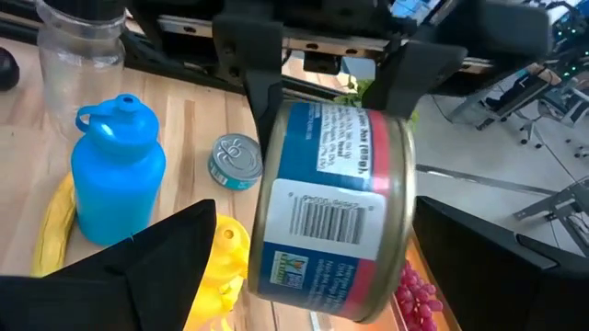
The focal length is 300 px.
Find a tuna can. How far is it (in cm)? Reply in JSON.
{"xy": [334, 212], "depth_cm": 8.4}
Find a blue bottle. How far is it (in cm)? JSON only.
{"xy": [117, 154], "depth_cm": 22.6}
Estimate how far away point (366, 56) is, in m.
0.151
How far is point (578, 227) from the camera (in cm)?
245.2
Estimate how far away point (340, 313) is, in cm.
9.7
